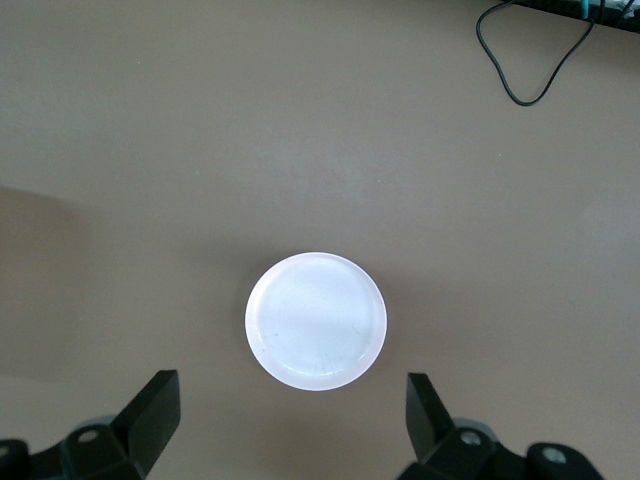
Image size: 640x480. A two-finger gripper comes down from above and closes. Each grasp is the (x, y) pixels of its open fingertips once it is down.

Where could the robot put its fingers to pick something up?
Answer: [[333, 358], [341, 395]]

